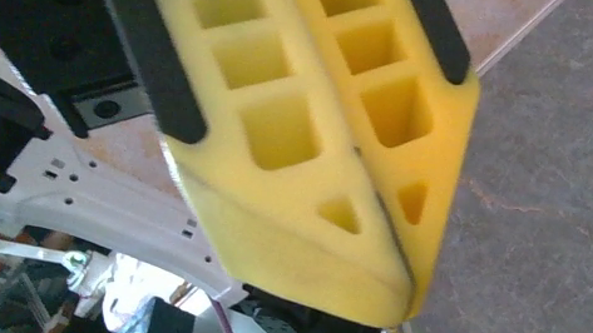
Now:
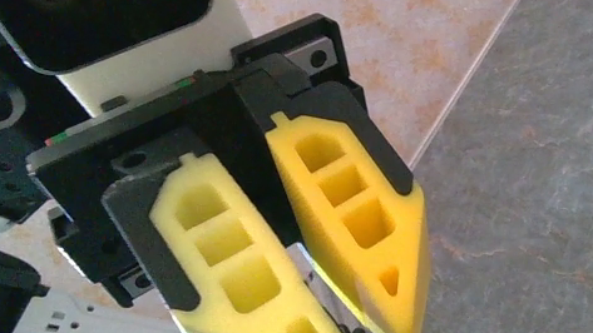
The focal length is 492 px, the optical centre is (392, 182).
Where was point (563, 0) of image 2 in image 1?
out of view
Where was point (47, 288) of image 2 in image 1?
[49, 132]
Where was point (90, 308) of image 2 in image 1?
[93, 164]
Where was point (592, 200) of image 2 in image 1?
out of view
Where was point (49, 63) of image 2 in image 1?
moved
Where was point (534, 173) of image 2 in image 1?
out of view
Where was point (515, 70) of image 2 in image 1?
out of view
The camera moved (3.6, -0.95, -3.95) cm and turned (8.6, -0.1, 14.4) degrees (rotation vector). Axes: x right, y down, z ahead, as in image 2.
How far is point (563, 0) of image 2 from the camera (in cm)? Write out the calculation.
Match in image 1: out of view, so can't triangulate
Depth by eye: about 56.8 cm
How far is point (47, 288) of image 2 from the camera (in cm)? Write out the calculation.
Match in image 1: (49, 132)
Lens distortion: small
Corrected for the turn = (49, 132) rotated by (-8.6, 0.1, -14.4) degrees = (55, 293)
Disparity in x = 55 - 47 = 8 px, too small to triangulate
Depth by eye: about 39.6 cm
